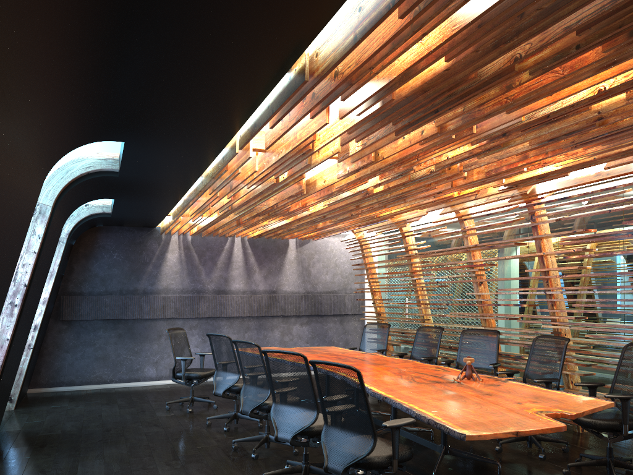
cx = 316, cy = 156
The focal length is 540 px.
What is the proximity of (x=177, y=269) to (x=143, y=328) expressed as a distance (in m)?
1.26

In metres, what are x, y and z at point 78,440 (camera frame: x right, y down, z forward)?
(-2.73, 3.27, 6.24)

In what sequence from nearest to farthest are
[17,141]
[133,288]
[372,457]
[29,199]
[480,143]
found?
[17,141] < [372,457] < [29,199] < [480,143] < [133,288]

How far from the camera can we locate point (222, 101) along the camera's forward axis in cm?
409

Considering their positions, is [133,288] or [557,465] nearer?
[557,465]

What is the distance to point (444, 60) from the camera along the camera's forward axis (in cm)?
326

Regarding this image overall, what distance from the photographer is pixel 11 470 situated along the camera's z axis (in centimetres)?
514

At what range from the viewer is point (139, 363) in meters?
10.4

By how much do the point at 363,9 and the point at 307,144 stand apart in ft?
6.41

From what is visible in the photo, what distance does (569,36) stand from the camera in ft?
9.66

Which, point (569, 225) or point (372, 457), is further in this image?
point (569, 225)

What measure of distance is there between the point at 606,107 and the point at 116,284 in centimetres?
935

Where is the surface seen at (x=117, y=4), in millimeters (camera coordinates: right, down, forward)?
(-1027, -782, 2801)

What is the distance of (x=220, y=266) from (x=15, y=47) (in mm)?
9204

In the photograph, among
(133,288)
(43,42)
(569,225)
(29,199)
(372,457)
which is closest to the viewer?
(43,42)

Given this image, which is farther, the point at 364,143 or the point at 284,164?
the point at 284,164

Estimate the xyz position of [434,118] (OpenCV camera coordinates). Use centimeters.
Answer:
(89, -28, 406)

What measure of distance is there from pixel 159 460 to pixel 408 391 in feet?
8.67

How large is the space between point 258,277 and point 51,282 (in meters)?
4.22

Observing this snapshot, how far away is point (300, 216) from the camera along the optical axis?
869 centimetres

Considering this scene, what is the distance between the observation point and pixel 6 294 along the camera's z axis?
14.3ft

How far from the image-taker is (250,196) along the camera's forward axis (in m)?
7.07

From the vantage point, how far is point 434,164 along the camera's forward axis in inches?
212
